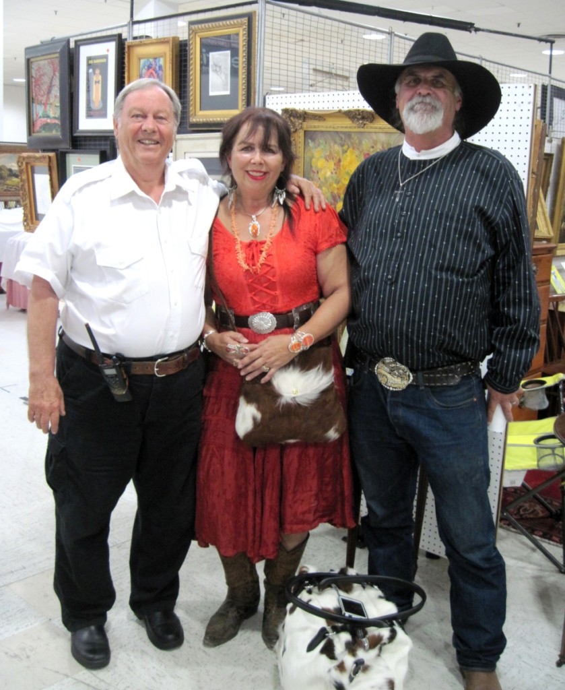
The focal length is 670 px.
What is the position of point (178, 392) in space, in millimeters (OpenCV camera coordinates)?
(-283, 130, 1839)

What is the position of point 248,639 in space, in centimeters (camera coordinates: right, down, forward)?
(-11, 93, 212)

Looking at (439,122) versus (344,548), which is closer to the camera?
(439,122)

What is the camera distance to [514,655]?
2076mm

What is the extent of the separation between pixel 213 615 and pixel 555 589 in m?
1.24

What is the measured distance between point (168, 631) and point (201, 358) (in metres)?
0.87

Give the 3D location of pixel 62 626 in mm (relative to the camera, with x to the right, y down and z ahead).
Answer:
(-707, 908, 2168)

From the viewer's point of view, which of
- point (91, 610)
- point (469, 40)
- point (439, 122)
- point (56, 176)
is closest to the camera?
point (439, 122)

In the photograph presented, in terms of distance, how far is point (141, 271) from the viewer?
1.71 m

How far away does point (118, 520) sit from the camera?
2.89m

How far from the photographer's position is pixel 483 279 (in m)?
1.71

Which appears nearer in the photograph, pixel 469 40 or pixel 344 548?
pixel 344 548

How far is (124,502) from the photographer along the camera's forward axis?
306 centimetres

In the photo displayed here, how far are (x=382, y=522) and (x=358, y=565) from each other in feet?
2.17

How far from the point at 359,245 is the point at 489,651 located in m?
1.18

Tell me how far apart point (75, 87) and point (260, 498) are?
10.7ft

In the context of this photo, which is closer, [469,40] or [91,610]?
[91,610]

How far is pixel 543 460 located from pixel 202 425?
1.36 meters

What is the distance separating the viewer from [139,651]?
6.78 feet

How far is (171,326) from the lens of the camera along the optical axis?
177 cm

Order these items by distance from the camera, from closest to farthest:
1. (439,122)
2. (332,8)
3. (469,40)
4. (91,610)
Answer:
(439,122) < (91,610) < (332,8) < (469,40)

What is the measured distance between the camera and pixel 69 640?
211 cm

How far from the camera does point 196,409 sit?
75.8 inches
